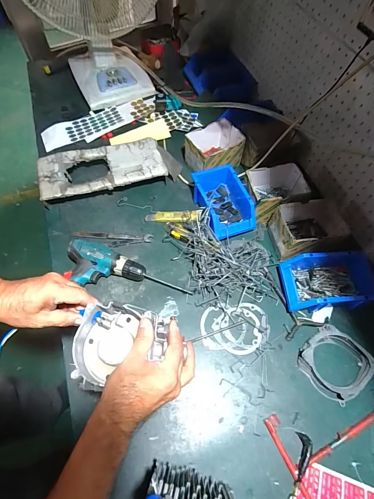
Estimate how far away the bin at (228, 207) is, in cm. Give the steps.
Edges: (203, 170), (242, 234)
True span parallel to the image plane ≈ 19.4 cm
Span in the image = √((242 - 203)² + (234 - 170)²) = 75 px
Focal length ≈ 270 px
Depth = focal length · true span / span in the image = 270 · 19.4 / 75 = 69.8 cm
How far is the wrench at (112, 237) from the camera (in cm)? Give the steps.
Edges: (72, 234), (153, 238)
True span parallel to the image plane ≈ 21.0 cm
Span in the image = √((153 - 72)² + (238 - 234)²) = 81 px
Depth = focal length · true span / span in the image = 270 · 21.0 / 81 = 70.0 cm
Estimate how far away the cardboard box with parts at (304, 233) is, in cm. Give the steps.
Edges: (271, 239), (343, 220)
True span parallel to the image plane ≈ 18.0 cm
Span in the image = √((343 - 271)² + (239 - 220)²) = 74 px
Depth = focal length · true span / span in the image = 270 · 18.0 / 74 = 65.7 cm
